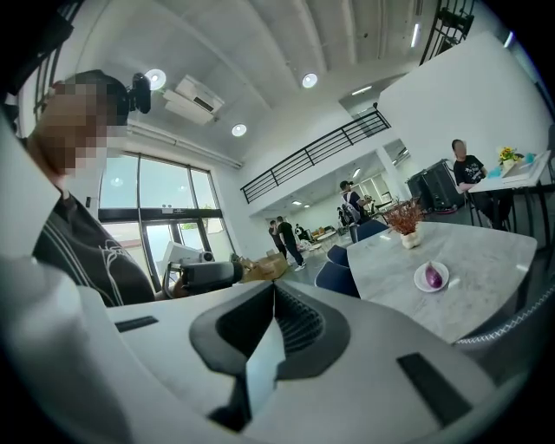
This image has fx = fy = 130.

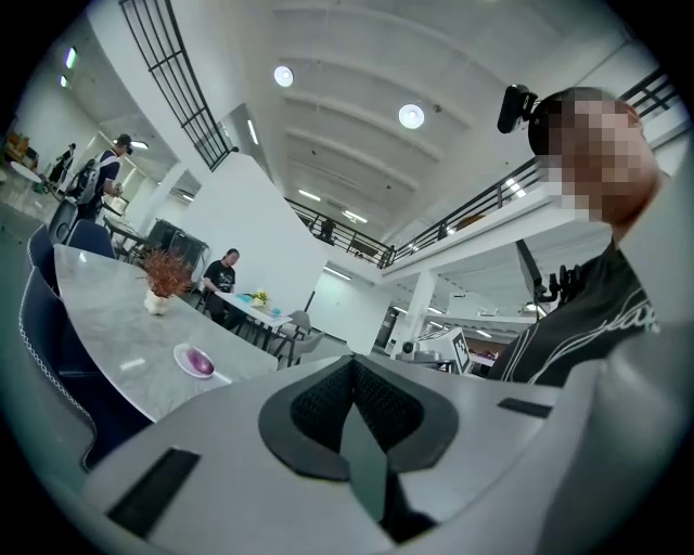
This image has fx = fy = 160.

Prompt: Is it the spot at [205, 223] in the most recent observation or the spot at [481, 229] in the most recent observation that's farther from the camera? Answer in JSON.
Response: {"answer": "spot at [205, 223] in the most recent observation"}

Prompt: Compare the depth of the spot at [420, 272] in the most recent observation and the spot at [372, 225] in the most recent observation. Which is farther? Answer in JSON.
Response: {"answer": "spot at [372, 225] in the most recent observation"}

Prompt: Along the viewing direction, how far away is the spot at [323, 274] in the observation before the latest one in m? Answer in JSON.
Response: {"answer_m": 0.65}

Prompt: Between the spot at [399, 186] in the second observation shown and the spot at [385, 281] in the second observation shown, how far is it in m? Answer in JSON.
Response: {"answer_m": 3.48}

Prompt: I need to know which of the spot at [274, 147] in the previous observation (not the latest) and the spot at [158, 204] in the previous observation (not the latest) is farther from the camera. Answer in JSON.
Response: {"answer": "spot at [274, 147] in the previous observation (not the latest)"}

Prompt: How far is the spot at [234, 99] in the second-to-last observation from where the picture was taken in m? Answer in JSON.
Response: {"answer_m": 3.52}

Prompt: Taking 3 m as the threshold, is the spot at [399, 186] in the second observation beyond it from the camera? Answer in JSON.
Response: {"answer": true}

